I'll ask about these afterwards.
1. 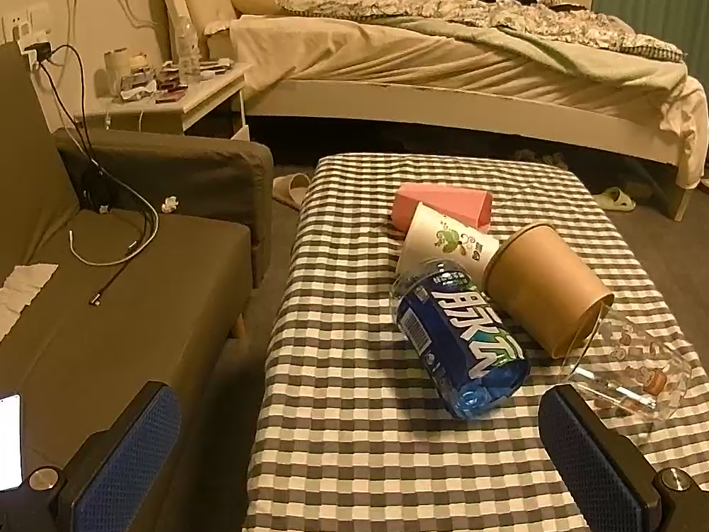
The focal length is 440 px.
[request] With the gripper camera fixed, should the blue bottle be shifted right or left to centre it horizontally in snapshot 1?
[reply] left
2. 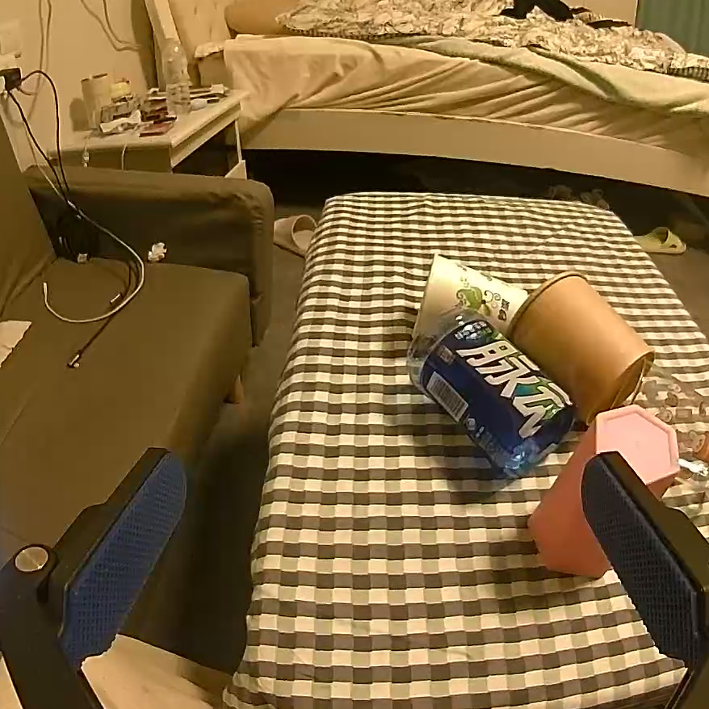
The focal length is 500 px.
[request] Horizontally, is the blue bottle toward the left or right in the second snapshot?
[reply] right
